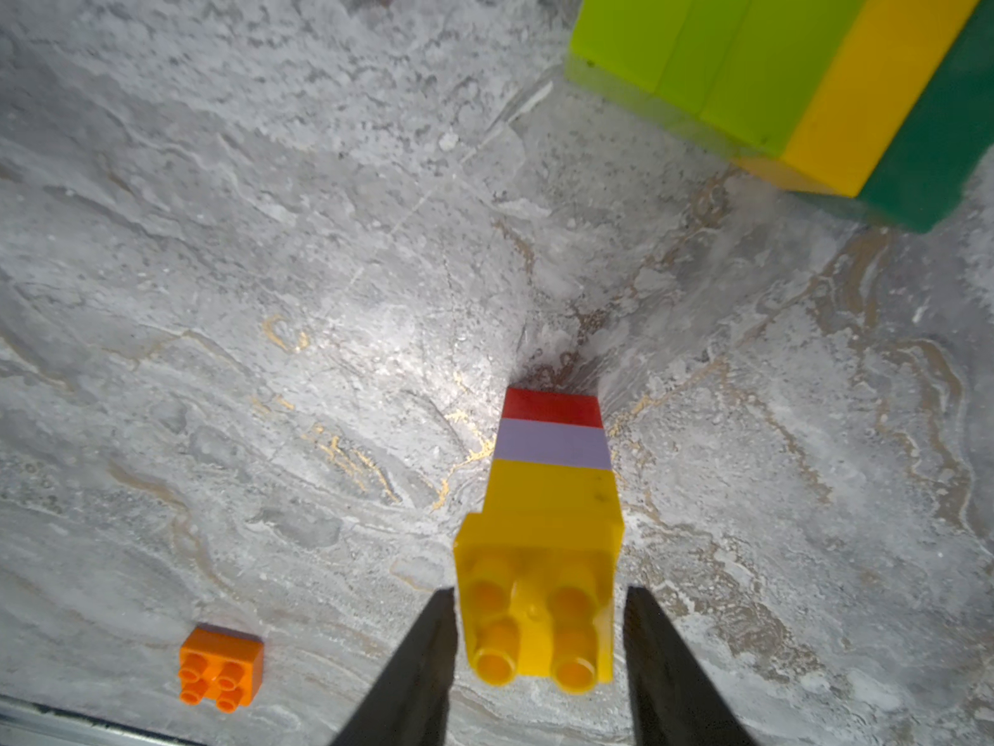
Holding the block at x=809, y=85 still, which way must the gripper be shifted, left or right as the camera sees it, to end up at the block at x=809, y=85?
right
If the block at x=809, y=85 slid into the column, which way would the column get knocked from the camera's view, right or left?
left
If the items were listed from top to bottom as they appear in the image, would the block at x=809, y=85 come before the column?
yes
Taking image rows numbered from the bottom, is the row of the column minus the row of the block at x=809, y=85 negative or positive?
negative
